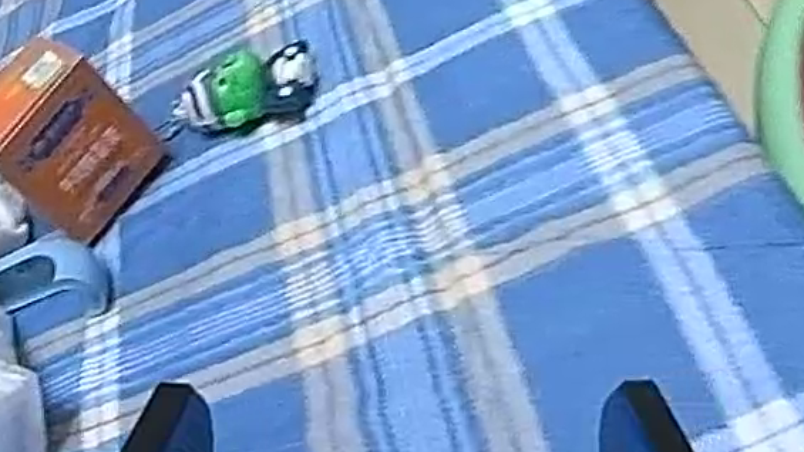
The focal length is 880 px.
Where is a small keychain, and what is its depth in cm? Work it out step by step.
Position in the image: (244, 93)
Endpoints: (177, 102), (316, 74)
Apparent size = sqrt((316 - 177)^2 + (102 - 74)^2) = 142 px
True size ≈ 4.7 cm
Depth = focal length * true size / apparent size = 880 * 4.7 / 142 = 29.1 cm
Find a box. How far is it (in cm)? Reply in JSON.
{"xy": [46, 118], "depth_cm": 24.9}
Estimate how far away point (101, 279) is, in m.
0.250
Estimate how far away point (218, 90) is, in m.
0.274
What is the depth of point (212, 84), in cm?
27.5
